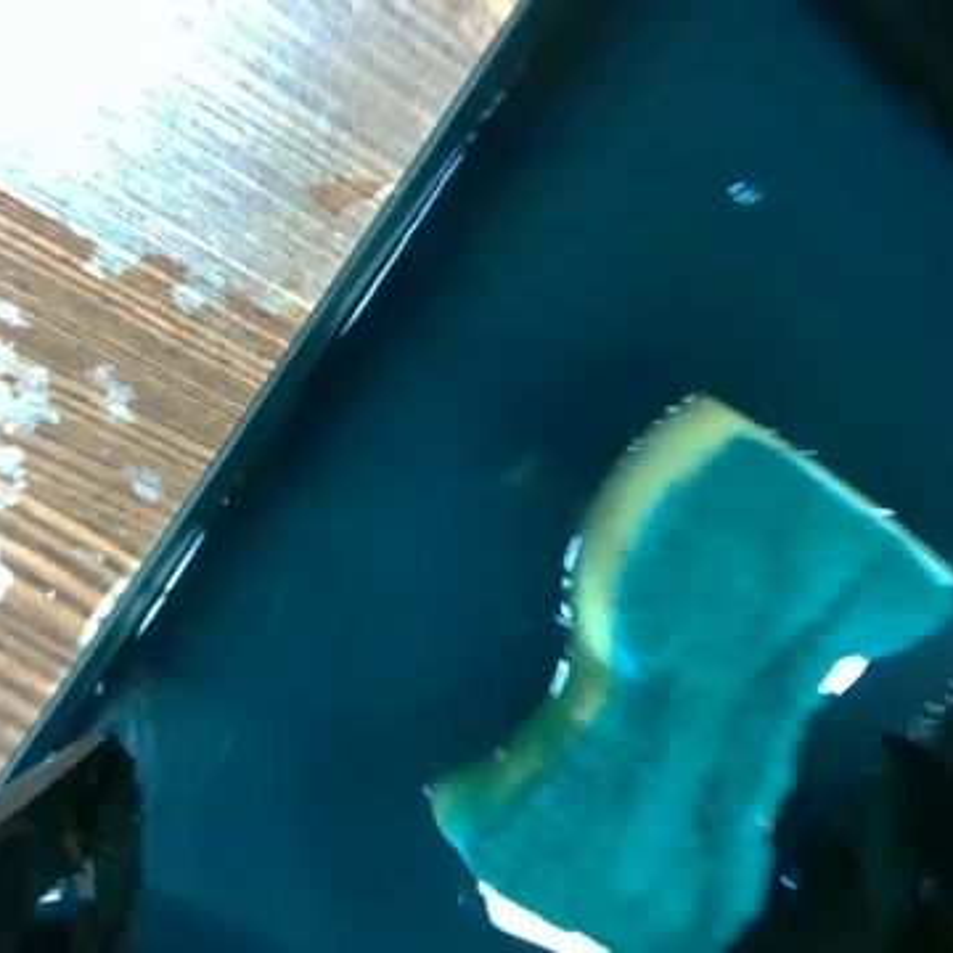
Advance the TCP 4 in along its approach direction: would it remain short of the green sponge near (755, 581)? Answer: no
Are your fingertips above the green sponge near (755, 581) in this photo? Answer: No.
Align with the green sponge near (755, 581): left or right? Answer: Should be right.
